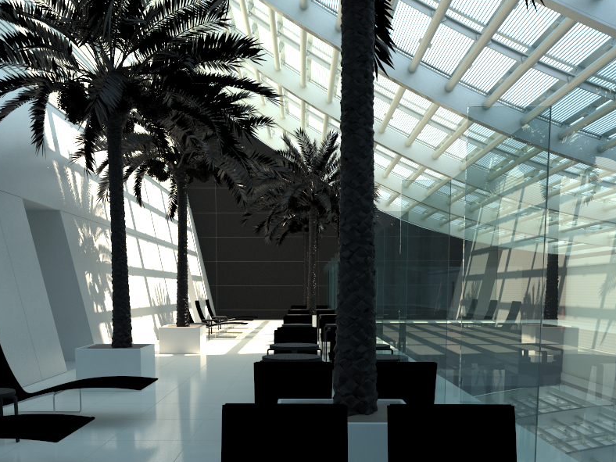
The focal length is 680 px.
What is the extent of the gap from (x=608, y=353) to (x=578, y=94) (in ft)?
4.93

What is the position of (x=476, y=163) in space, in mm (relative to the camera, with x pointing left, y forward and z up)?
(-1051, 4494, 402)

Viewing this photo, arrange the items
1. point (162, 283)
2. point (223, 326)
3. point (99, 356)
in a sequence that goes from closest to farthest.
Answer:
1. point (99, 356)
2. point (162, 283)
3. point (223, 326)

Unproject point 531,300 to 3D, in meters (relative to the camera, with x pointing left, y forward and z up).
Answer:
(-1.43, 4.42, -0.45)

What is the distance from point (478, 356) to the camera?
14.4 feet

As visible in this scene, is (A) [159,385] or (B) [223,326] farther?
(B) [223,326]

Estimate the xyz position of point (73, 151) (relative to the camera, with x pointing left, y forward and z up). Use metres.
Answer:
(5.64, 16.89, 1.88)

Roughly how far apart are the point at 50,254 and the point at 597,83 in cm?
1280

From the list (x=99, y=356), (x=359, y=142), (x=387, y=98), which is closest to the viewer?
(x=359, y=142)

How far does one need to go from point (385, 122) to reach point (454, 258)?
49.7 ft

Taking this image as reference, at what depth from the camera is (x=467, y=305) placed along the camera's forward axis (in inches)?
174

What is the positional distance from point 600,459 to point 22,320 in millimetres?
9860

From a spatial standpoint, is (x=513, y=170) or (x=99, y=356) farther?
(x=99, y=356)

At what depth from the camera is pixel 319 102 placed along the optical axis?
23095 millimetres

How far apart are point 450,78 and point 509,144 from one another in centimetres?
1235

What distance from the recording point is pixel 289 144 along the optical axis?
24384mm

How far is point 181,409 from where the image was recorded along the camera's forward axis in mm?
8424

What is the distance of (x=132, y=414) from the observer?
8013 millimetres

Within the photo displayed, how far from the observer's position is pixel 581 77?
44.2 ft

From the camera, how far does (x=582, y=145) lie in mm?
3973

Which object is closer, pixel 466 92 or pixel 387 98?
pixel 466 92

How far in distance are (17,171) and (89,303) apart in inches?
133

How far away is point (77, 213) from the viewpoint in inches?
622
